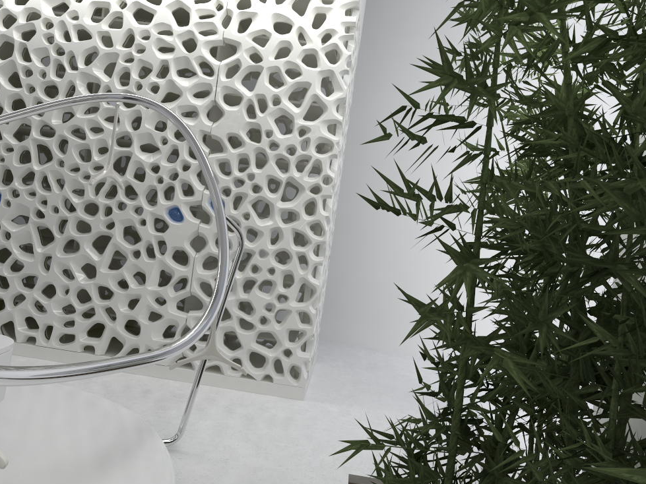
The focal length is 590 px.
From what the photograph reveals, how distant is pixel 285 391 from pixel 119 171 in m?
2.66

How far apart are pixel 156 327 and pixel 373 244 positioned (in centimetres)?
292

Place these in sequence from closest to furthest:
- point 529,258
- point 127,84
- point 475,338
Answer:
point 475,338
point 529,258
point 127,84

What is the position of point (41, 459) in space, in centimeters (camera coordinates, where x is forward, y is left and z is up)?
(270, 130, -101)

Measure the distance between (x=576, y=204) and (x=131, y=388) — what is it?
139 inches

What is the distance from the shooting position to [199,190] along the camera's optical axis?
179 inches

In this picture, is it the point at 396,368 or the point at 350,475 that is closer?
the point at 350,475

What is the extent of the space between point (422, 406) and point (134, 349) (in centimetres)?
371

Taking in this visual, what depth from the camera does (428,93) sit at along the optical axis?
665 cm

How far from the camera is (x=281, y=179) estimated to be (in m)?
4.51

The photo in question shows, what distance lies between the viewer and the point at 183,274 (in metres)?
4.58

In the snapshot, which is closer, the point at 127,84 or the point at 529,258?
the point at 529,258

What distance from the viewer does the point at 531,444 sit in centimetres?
279

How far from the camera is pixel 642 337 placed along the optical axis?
4.69ft

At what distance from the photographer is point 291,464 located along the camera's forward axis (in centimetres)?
337

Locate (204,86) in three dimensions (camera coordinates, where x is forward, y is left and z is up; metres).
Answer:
(4.55, 0.93, 1.21)

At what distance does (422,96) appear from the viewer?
6.65 metres

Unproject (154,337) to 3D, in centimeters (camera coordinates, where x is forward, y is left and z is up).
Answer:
(463, 133, -76)

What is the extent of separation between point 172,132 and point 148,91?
37cm

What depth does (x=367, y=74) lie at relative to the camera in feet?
21.9

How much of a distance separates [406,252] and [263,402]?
2.93 meters

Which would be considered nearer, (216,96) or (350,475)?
(350,475)

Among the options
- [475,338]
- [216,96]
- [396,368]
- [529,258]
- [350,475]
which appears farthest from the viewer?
[396,368]
